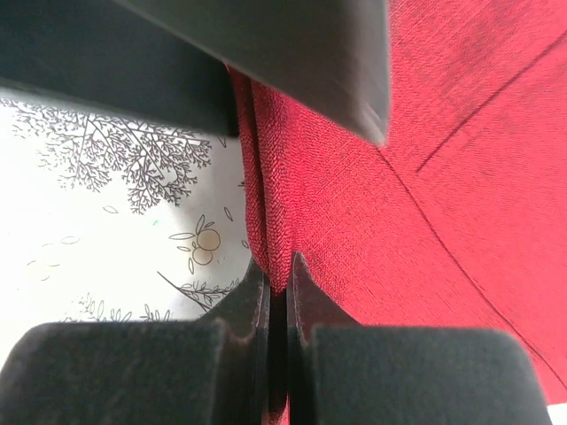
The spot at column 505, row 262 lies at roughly 190 mm from the camera.
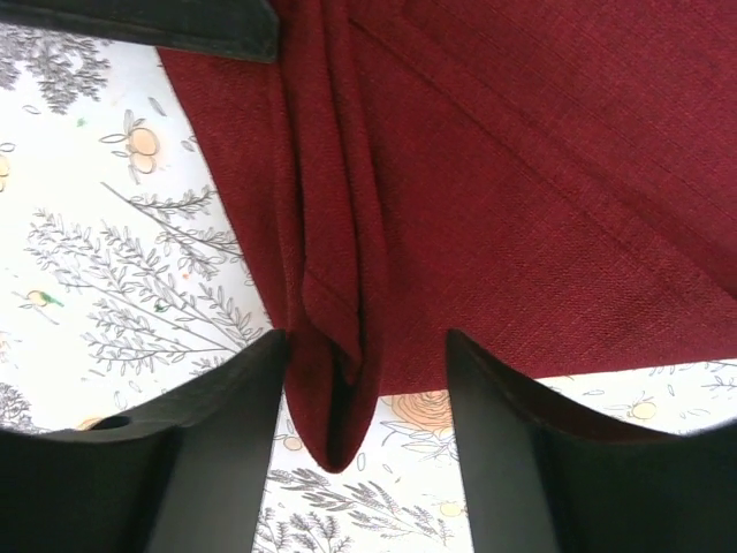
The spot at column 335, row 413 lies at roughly 150 mm from the camera.
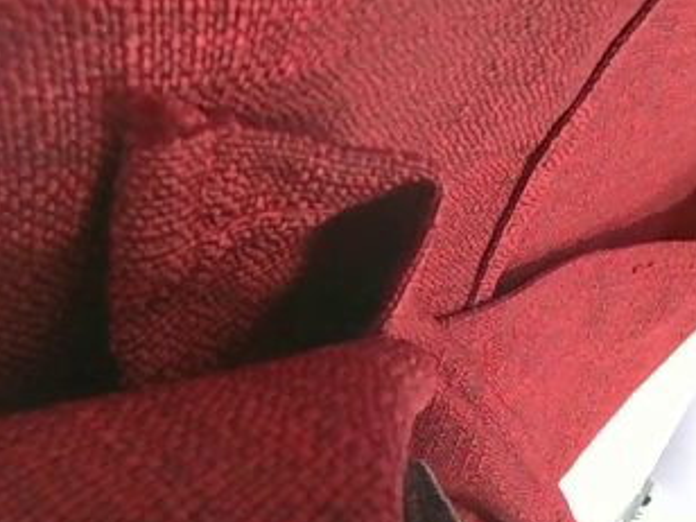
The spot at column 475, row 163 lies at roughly 134 mm from the camera.
